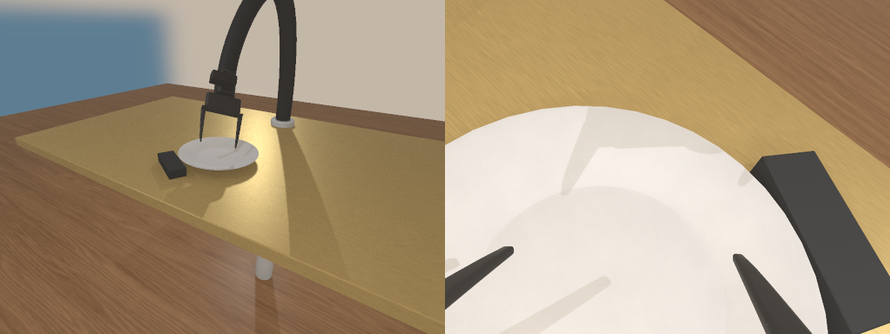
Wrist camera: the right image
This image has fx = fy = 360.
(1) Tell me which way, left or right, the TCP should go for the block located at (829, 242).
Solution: Right
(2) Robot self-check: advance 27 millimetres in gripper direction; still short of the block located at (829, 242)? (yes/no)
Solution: Yes
